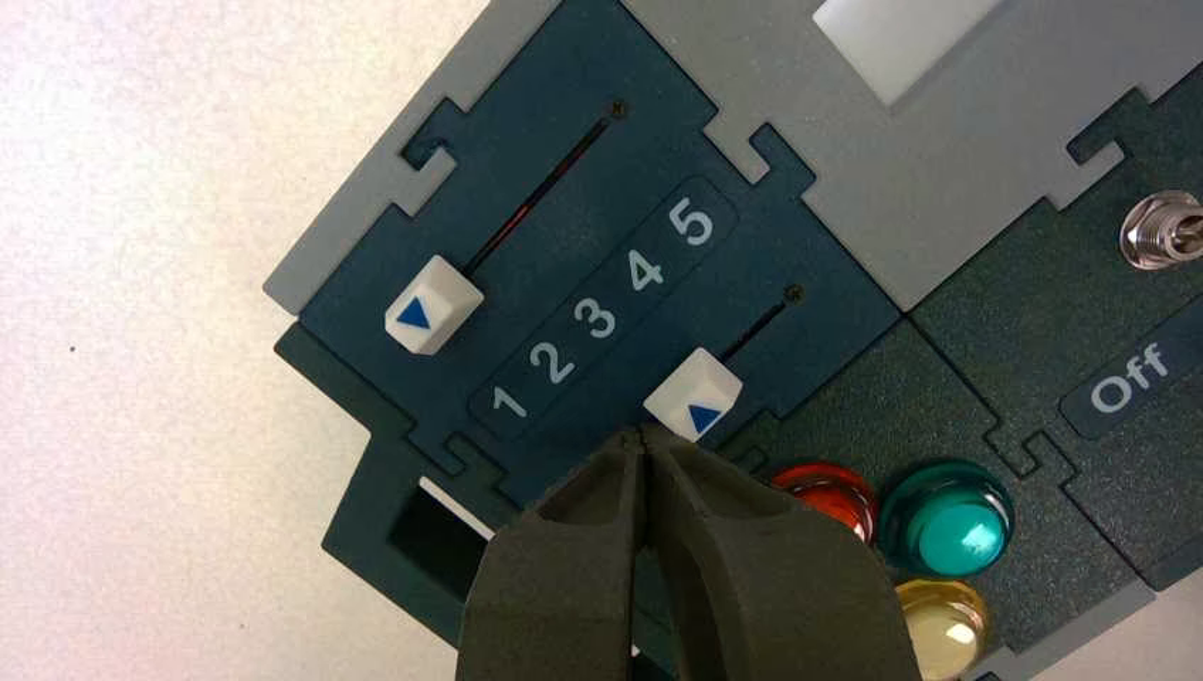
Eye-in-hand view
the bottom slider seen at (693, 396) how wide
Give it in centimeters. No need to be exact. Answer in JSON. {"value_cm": 2}
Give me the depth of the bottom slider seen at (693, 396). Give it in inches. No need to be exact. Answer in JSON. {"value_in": 5}
